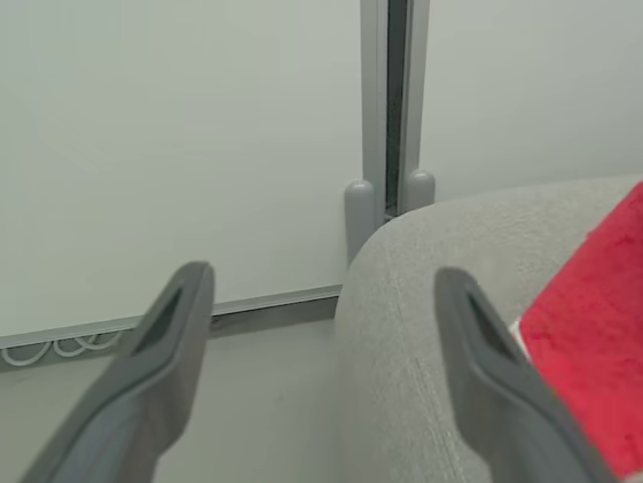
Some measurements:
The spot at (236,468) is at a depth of 0.645 m.
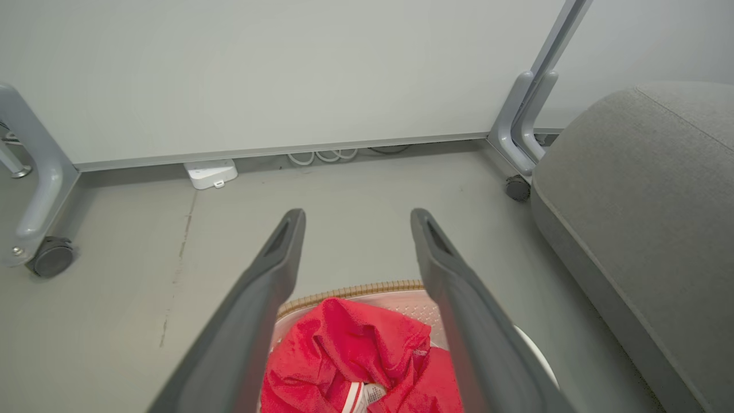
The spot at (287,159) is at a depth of 0.690 m.
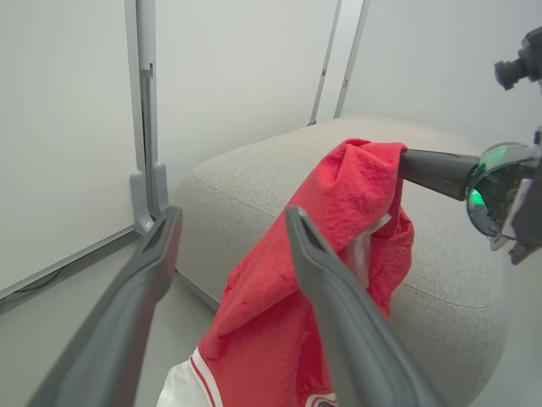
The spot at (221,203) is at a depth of 0.469 m.
